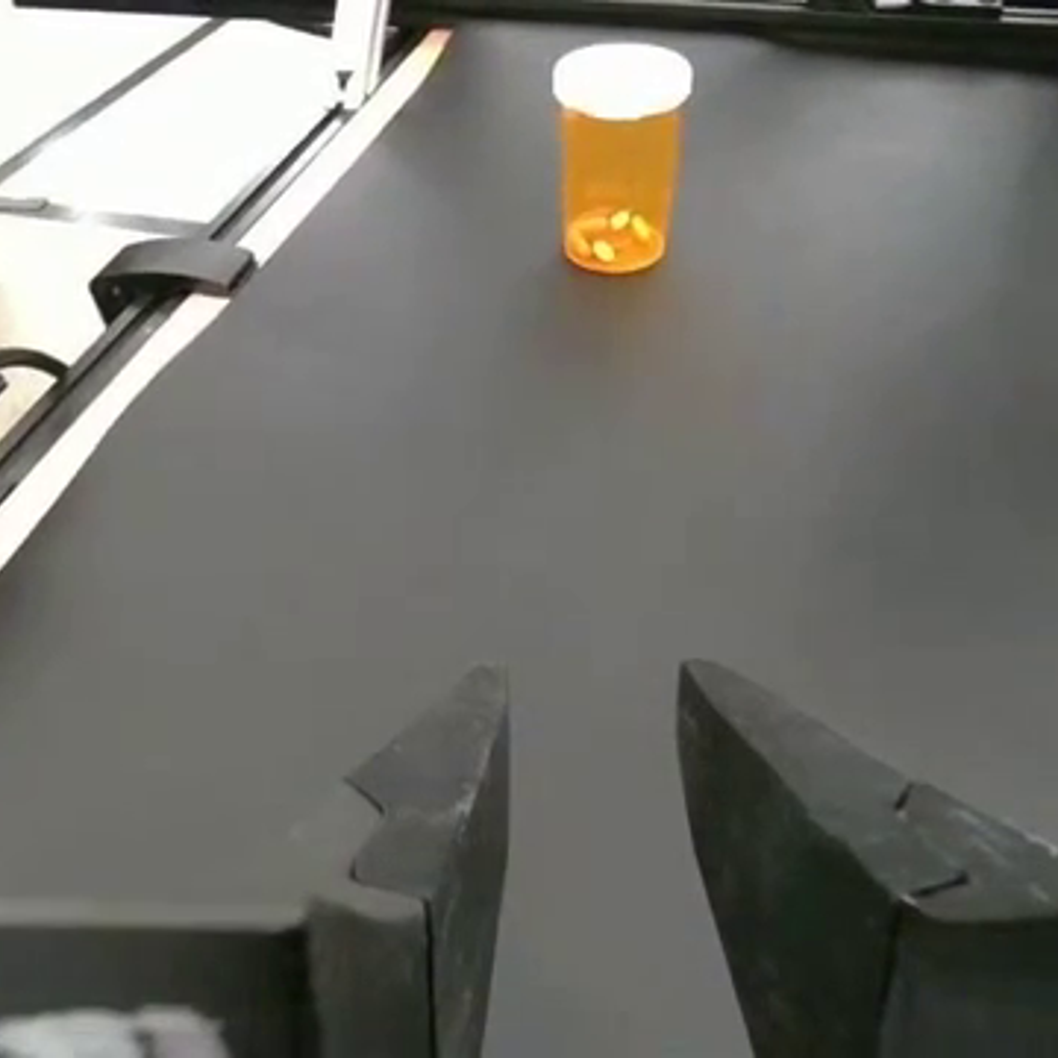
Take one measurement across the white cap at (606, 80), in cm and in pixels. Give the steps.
True span ≈ 4.6 cm
Edges: (553, 80), (692, 80)
Apparent span = 692 − 553 = 139 px
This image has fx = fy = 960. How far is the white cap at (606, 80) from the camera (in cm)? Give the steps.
Distance from the camera = focal length × true span ÷ apparent span = 960 × 4.6 ÷ 139 = 31.8 cm
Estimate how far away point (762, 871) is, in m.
0.079
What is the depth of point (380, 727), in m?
0.225
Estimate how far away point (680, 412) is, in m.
0.296
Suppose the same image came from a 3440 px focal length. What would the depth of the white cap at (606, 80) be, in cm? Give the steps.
Distance from the camera = focal length × true span ÷ apparent span = 3440 × 4.6 ÷ 139 = 113.8 cm
